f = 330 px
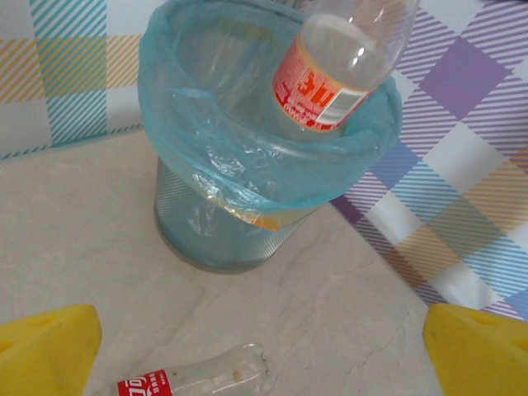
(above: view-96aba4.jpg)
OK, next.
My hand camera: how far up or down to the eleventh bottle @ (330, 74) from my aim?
5.5 centimeters up
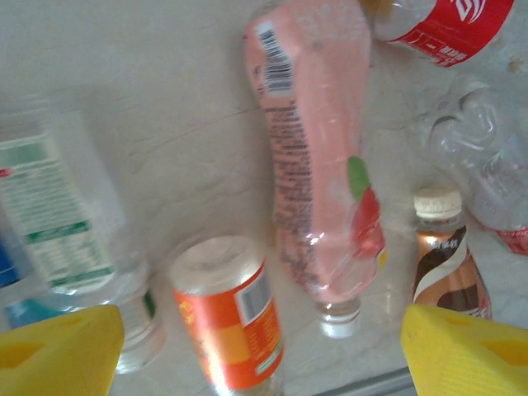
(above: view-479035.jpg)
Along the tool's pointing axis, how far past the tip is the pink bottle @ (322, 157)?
Approx. 8.8 centimeters
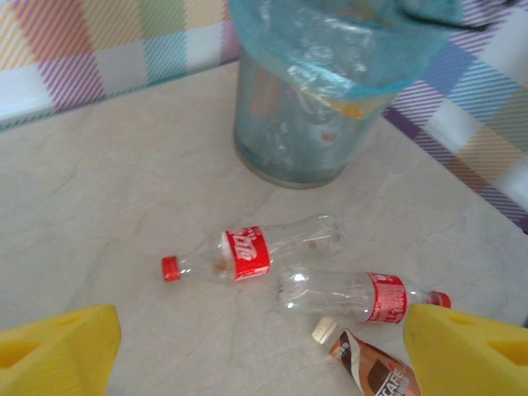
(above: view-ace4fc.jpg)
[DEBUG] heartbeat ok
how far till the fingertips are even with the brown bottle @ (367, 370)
Approx. 16.6 centimeters
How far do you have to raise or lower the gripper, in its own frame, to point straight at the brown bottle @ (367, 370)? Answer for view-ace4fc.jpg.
25.0 centimeters down
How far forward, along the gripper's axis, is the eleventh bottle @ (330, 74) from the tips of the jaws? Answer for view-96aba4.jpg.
Approx. 13.4 centimeters
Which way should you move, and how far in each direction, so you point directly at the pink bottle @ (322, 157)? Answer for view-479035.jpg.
3.1 centimeters right and 1.9 centimeters up
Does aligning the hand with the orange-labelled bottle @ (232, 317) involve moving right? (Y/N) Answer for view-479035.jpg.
N
